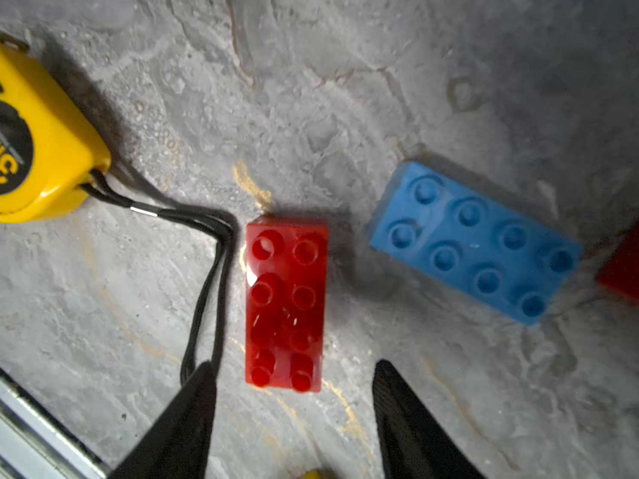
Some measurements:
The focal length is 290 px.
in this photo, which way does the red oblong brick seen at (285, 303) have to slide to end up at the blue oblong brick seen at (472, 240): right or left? right
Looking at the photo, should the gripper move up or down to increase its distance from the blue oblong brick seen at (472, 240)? down
